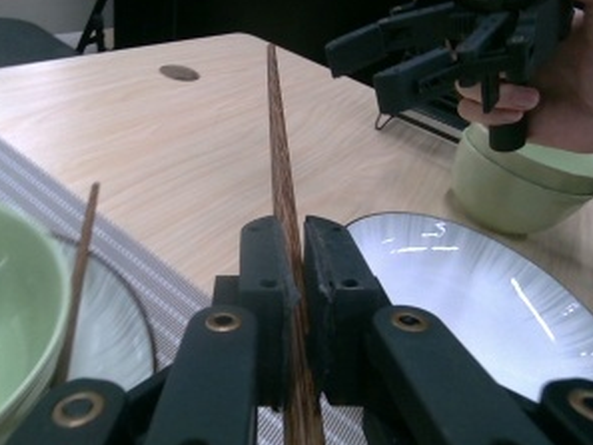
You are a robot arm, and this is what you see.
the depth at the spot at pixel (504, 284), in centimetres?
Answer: 31.9 centimetres
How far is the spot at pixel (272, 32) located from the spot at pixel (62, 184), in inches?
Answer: 49.8 inches
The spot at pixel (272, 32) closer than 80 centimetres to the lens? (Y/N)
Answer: N
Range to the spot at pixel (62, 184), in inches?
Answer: 11.8 inches
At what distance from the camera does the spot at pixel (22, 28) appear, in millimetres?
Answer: 1052 millimetres
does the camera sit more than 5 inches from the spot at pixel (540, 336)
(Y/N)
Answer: Y
